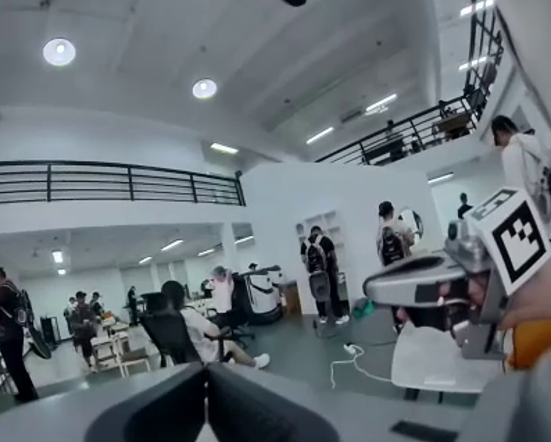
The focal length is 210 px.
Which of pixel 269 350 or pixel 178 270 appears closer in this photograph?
pixel 269 350

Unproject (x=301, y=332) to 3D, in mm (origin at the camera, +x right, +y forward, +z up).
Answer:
(479, 3003, -1673)

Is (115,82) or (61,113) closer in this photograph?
(61,113)

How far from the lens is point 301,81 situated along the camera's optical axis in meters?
6.019

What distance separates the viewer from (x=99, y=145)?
9.838ft

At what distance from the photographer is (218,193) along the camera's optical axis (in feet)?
17.398

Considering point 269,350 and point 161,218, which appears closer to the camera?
point 269,350

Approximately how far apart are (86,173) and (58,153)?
63.9cm

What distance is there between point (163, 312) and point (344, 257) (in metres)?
3.569

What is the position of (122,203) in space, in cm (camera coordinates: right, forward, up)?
(-257.0, 298.8, 40.0)

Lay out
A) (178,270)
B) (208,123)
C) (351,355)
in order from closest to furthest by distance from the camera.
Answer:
(351,355), (208,123), (178,270)

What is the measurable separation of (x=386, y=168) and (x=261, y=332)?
12.141 ft

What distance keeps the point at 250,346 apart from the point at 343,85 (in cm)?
773.6

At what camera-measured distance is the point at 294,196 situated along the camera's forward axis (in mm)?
4788

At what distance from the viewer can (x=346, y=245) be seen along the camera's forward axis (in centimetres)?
410.7

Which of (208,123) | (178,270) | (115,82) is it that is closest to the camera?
(115,82)

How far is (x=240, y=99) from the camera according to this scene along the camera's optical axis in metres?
5.964

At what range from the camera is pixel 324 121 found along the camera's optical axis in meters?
8.291

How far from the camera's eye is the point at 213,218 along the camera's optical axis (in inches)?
179.60

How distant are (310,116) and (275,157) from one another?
79.77 inches

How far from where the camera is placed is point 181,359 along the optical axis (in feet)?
3.998

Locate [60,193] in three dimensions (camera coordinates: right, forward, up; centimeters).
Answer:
(-332.4, 222.9, 62.2)

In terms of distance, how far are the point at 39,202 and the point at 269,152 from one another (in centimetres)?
685.1
